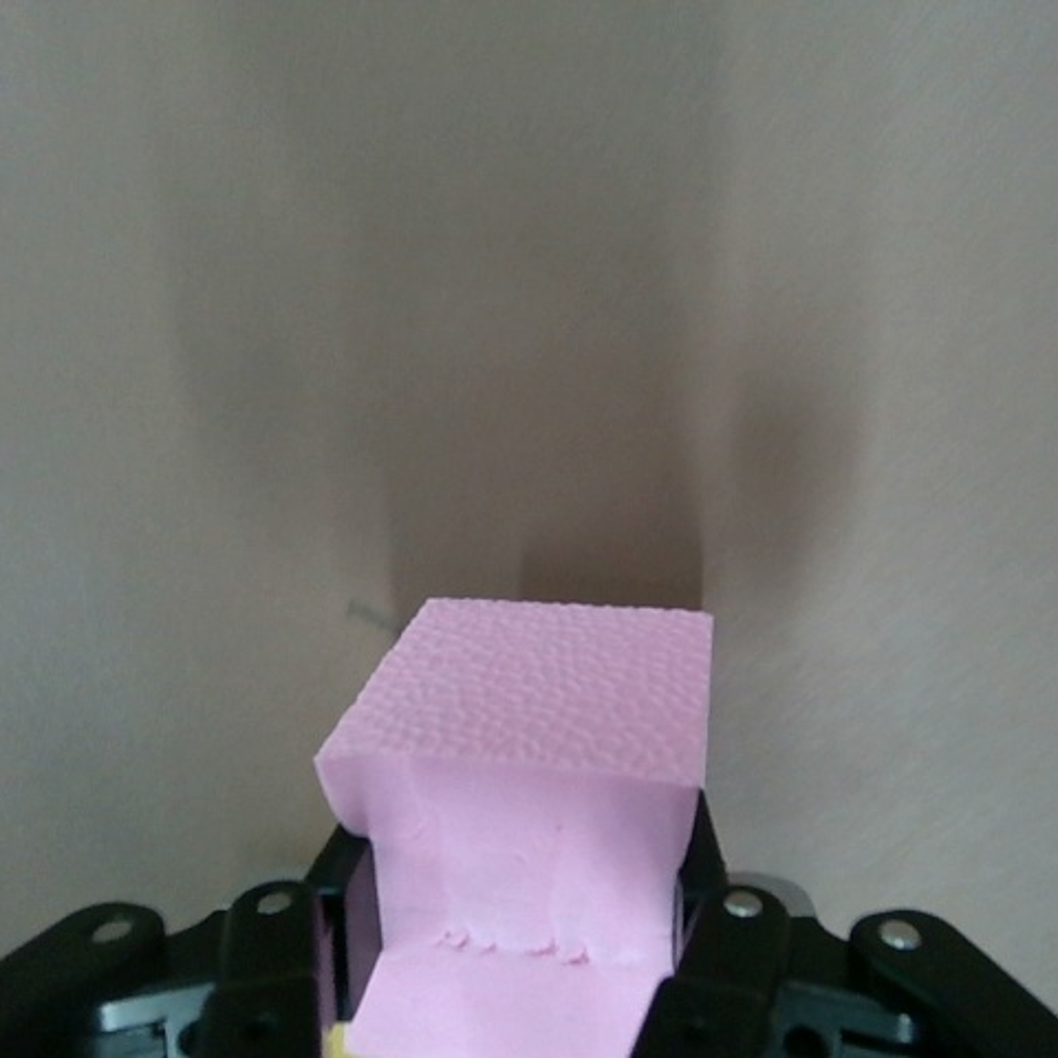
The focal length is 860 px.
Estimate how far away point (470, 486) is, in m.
0.19
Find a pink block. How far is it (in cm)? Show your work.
Position in the image: (516, 761)
Edge pixels: (341, 824), (687, 841)
Size in pixels = sqrt((687 - 341)^2 + (841 - 824)^2) = 346 px
True size ≈ 5.4 cm
Depth = focal length * true size / size in pixels = 860 * 5.4 / 346 = 13.4 cm
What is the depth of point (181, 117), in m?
0.18
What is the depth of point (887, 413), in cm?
17.0
